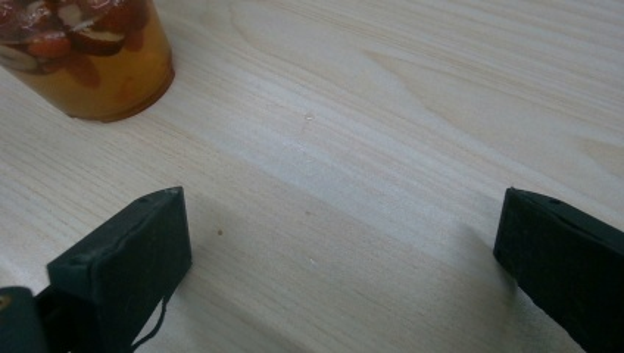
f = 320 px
viewer distance to the surface at x=71, y=102: 10.6 cm
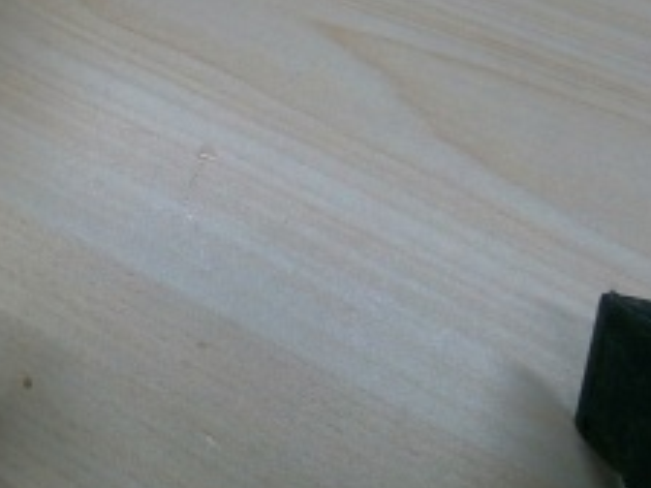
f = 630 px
viewer distance to the surface at x=573, y=201: 12.4 cm
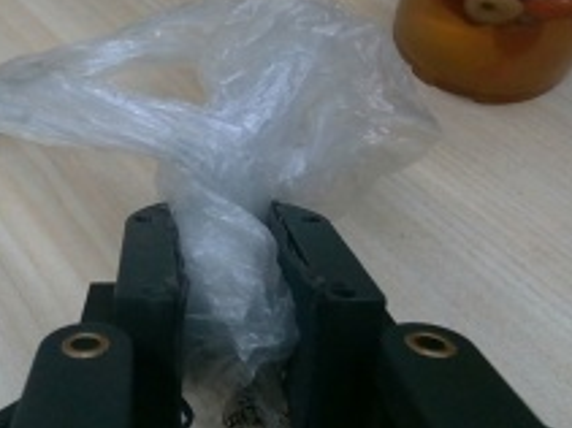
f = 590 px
viewer distance to the surface at x=551, y=163: 16.3 cm
